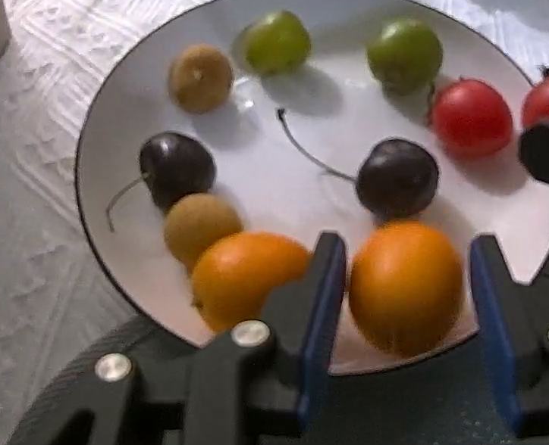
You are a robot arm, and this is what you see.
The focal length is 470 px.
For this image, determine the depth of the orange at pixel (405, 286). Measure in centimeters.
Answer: Maybe 10.4 centimeters.
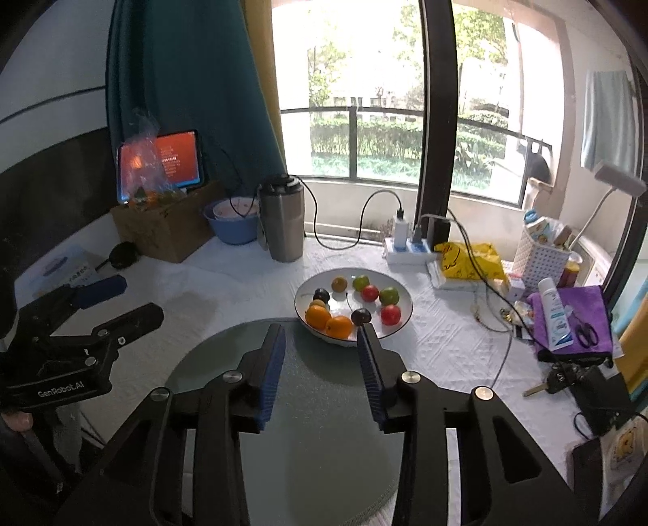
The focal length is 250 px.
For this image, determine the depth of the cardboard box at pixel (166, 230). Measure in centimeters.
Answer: Maybe 46.1 centimeters.
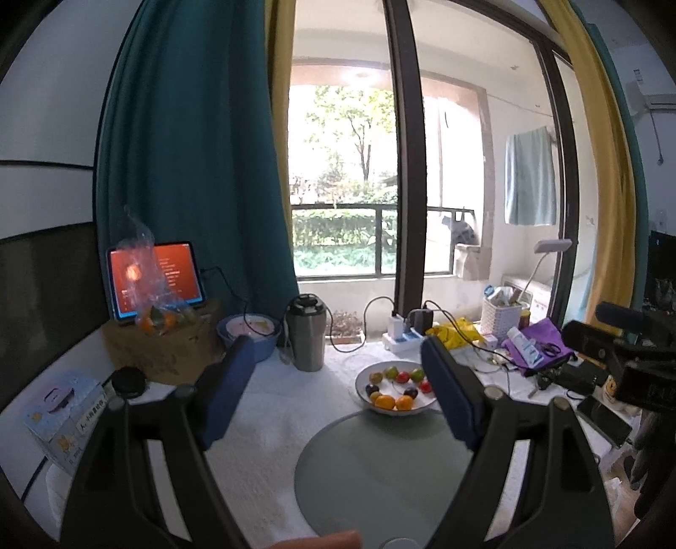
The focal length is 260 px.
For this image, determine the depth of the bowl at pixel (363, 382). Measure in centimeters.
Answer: Maybe 50.8 centimeters.
